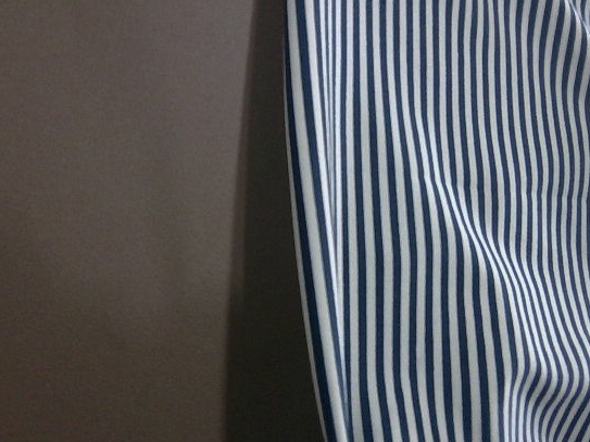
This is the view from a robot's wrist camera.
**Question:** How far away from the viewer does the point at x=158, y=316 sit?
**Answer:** About 0.157 meters.

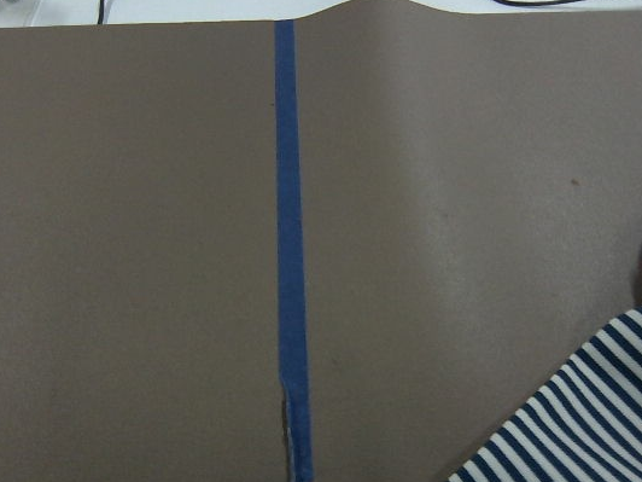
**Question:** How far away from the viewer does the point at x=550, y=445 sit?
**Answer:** About 0.174 meters.

